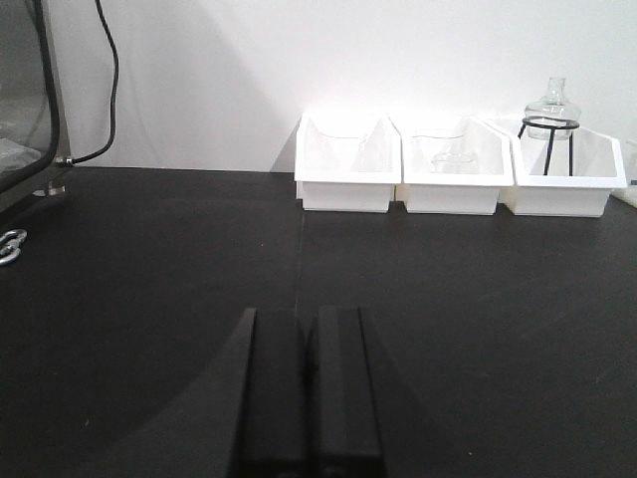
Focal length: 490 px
From the camera's point of view, is the spot at (117, 35) more than 51 cm away? Answer yes or no.
Yes.
i need the depth for the spot at (519, 61)
(Unit: cm) Round it.
85 cm.
Tell me: the spot at (130, 359) or the spot at (85, 47), which is nearer the camera?
The spot at (130, 359).
Estimate how far from the lens the spot at (341, 253) is. (Unit: cm) Round it.
61 cm.
Is the spot at (376, 463) nearer the camera than the spot at (389, 99) is? Answer yes or no.
Yes.
For the log: distance between the spot at (85, 47) and the spot at (389, 99)? (Unit: cm) Round it.
54 cm.
